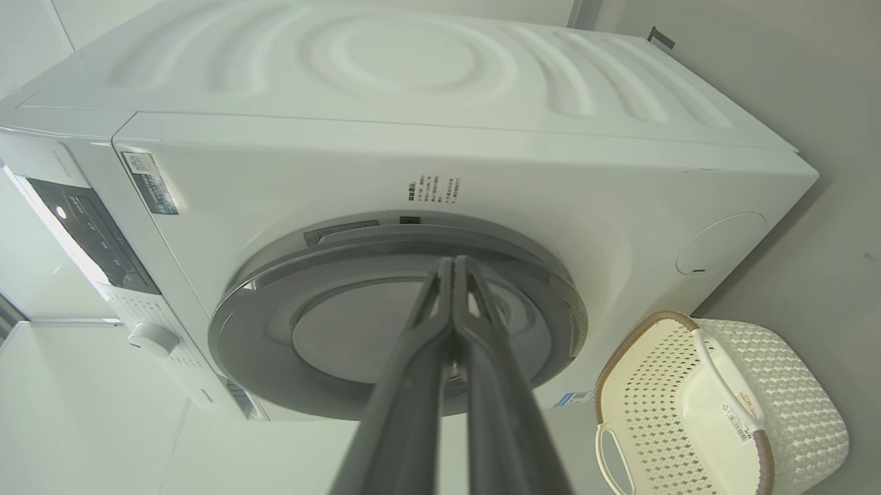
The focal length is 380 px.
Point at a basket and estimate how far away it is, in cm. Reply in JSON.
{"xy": [793, 396], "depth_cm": 37.5}
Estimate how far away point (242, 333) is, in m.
0.416
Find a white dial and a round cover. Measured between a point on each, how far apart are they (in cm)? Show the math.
White dial: at (154, 339), depth ≈ 44.1 cm
Round cover: at (720, 244), depth ≈ 45.1 cm
Difference across the image ≈ 69.5 cm
Depth difference = 45.1 - 44.1 = 1.0 cm
Total distance = √(difference across the image² + depth difference²) = √(69.5² + 1.0²) = 69.5 cm
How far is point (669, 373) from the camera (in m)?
0.585
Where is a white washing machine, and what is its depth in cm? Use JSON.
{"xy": [429, 77], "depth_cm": 42.9}
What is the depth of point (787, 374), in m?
0.396
